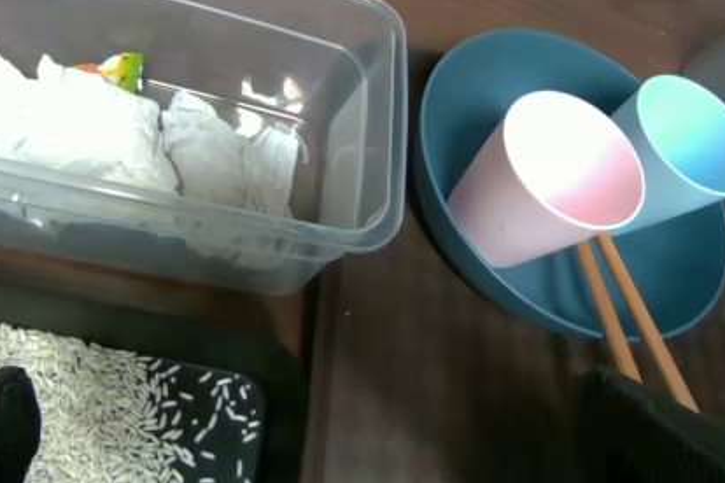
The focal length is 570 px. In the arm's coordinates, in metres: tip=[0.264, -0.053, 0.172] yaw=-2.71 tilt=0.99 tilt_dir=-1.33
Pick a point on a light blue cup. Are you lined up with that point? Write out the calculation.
Light blue cup: at (685, 132)
Where the gripper would land, going straight down: (181, 463)
Offset right in the picture: about 0.265 m
Offset up in the picture: about 0.179 m
Picture right, in the arm's axes = (cos(yaw), sin(yaw)) = (cos(-2.71), sin(-2.71)) = (-0.908, -0.418)
Picture up, in the arm's axes = (-sin(yaw), cos(yaw)) = (0.418, -0.908)
Move = offset right * picture right + offset up * picture up = 0.265 * (-0.908, -0.418) + 0.179 * (0.418, -0.908) = (-0.166, -0.273) m
Goal = tip + move = (0.264, -0.053) + (-0.166, -0.273) = (0.098, -0.326) m
Length of the move = sqrt((-0.166)^2 + (-0.273)^2) = 0.320 m
Lined up (within 0.02 m)? 0.320 >= 0.02, so no
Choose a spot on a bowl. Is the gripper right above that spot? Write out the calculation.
Bowl: at (510, 63)
Where the gripper would land, going straight down: (181, 463)
Offset right in the picture: about 0.185 m
Offset up in the picture: about 0.244 m
Picture right, in the arm's axes = (cos(yaw), sin(yaw)) = (cos(-2.71), sin(-2.71)) = (-0.908, -0.418)
Picture up, in the arm's axes = (-sin(yaw), cos(yaw)) = (0.418, -0.908)
Move = offset right * picture right + offset up * picture up = 0.185 * (-0.908, -0.418) + 0.244 * (0.418, -0.908) = (-0.066, -0.299) m
Goal = tip + move = (0.264, -0.053) + (-0.066, -0.299) = (0.198, -0.352) m
Length of the move = sqrt((-0.066)^2 + (-0.299)^2) = 0.306 m
Lined up (within 0.02 m)? 0.306 >= 0.02, so no
